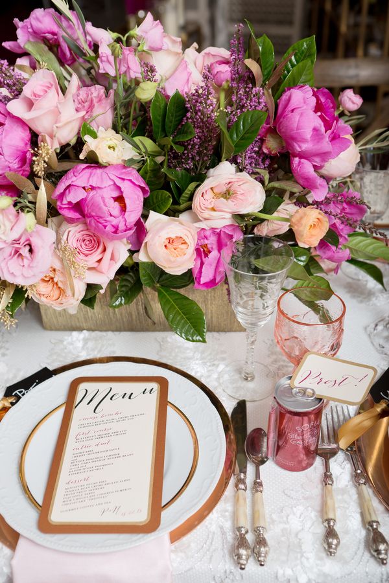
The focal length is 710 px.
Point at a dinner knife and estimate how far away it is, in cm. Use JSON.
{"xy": [241, 486], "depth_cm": 78.7}
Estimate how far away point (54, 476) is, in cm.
77.0
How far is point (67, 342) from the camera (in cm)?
101.3
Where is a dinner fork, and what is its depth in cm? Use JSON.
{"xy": [329, 480], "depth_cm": 79.4}
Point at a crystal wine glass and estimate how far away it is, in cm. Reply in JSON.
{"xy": [253, 308], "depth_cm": 87.0}
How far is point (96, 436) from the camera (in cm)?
81.5
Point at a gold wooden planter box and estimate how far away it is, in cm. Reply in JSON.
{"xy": [139, 316], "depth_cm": 102.1}
